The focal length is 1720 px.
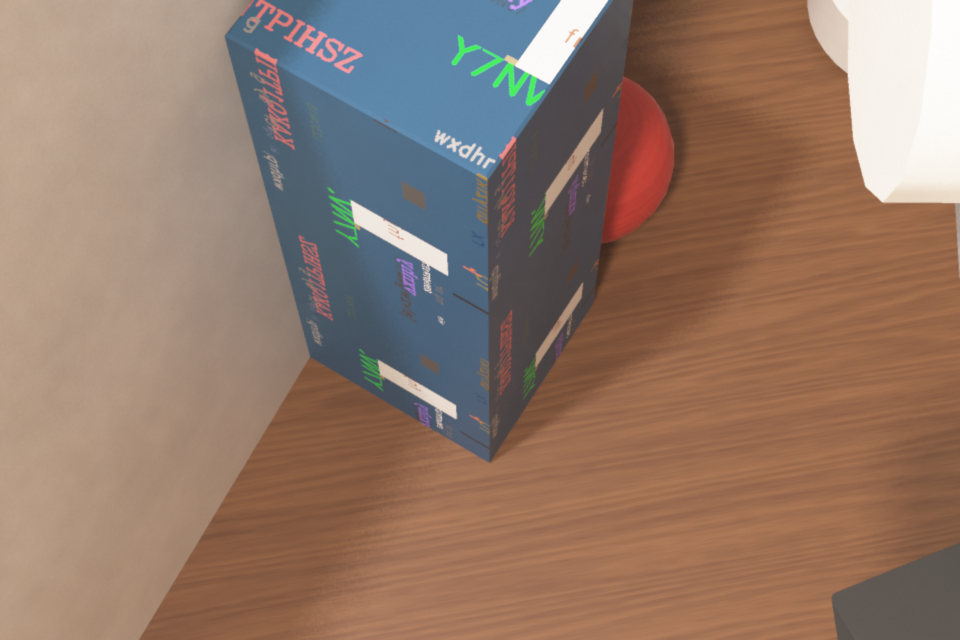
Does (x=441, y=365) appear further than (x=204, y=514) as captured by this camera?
No

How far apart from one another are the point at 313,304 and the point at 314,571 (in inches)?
3.49

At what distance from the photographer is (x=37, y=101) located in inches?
12.98

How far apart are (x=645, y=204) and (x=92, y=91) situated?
0.832 feet

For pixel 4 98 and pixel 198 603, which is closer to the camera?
pixel 4 98

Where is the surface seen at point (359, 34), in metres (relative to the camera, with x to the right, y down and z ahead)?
(-0.028, -0.065, 0.395)

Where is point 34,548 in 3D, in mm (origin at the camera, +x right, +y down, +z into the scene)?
(-111, 57, 430)

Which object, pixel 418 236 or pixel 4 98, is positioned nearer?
pixel 4 98

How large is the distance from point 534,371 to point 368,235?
0.389ft

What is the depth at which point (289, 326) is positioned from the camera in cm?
54.5

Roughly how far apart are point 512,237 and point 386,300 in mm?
68

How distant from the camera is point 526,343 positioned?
51.8cm

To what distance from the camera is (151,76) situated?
1.218 ft

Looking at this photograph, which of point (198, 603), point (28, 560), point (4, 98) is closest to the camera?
point (4, 98)

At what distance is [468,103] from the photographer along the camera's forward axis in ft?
1.27

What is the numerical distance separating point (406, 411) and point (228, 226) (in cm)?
13.5

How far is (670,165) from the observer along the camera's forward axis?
0.57 metres

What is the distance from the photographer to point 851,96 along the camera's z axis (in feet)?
0.94

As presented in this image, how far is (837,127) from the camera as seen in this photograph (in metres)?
0.61

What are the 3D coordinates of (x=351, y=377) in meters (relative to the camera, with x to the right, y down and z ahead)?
(-0.043, 0.019, 0.574)

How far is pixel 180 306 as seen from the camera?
44.9 cm

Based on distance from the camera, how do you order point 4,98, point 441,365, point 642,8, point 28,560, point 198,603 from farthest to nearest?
point 642,8 > point 198,603 > point 441,365 > point 28,560 > point 4,98

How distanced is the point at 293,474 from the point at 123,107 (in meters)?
0.22
